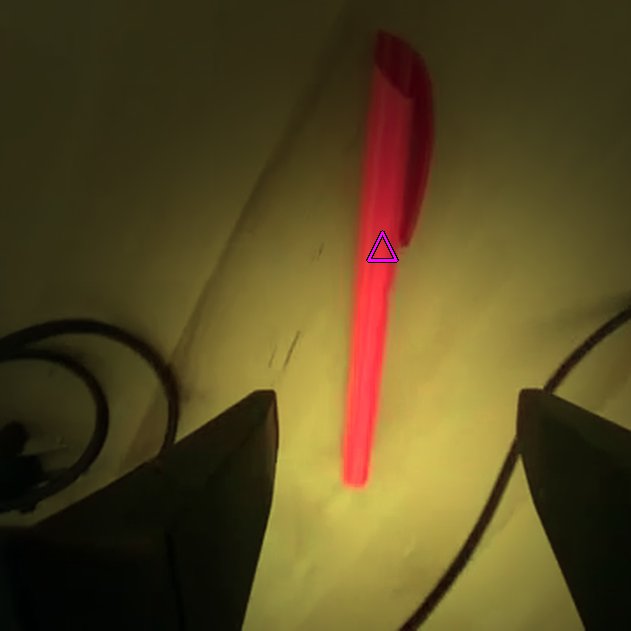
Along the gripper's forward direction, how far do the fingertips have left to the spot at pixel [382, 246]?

The spot at pixel [382, 246]: 5.7 cm.

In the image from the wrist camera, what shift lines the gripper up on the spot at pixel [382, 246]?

0.2 cm to the left and 2.1 cm up, roughly.

